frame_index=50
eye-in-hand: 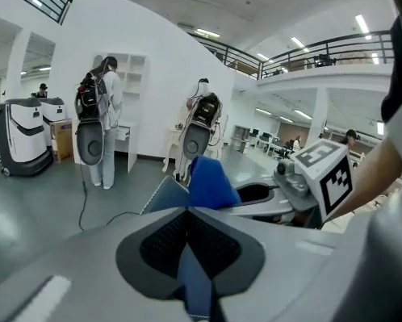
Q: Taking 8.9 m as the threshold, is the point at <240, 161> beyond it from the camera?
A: No.
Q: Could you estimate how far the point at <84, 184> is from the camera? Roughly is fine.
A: 1.1 m.
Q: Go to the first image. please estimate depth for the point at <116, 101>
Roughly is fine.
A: 1.0 m.
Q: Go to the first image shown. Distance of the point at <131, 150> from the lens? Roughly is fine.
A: 1.7 m.
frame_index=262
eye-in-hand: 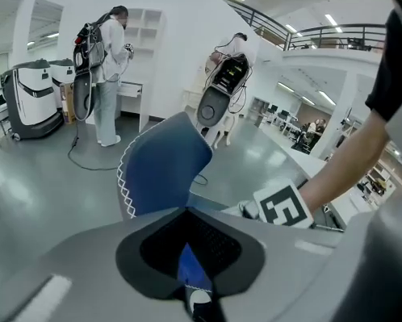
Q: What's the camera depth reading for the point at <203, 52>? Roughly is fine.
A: 1.5 m.
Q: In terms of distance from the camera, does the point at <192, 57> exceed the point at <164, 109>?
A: No.
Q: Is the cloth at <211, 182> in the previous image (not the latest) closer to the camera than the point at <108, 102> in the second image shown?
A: Yes.
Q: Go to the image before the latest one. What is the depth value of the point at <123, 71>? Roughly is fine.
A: 1.4 m.
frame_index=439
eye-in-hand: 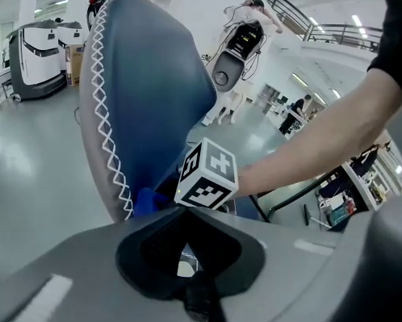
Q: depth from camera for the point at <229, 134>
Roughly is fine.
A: 1.8 m.
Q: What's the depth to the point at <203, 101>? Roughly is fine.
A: 0.4 m.
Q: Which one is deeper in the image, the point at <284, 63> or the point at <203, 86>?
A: The point at <284, 63>.
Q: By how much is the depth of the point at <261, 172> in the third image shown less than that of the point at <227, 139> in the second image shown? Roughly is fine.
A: 2.0 m.
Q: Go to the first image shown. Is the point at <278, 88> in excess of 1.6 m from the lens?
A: Yes.
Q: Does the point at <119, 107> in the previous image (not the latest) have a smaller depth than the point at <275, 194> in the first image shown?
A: No.
